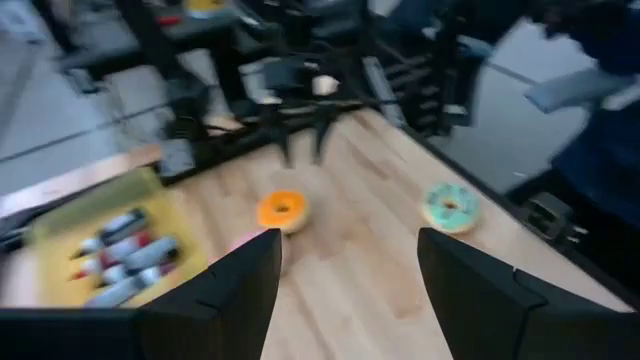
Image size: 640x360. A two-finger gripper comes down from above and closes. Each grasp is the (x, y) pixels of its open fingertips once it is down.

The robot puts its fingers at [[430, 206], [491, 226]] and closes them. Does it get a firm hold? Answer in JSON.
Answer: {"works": false, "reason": "finger_hits_object"}

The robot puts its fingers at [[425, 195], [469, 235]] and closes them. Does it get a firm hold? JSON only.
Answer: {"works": true}

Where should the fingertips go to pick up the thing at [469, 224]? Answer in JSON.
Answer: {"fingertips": [[419, 205], [483, 219]]}

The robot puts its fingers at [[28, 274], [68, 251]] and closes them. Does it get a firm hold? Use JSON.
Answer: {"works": true}

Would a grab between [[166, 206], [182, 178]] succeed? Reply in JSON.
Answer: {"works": false, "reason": "off_balance"}

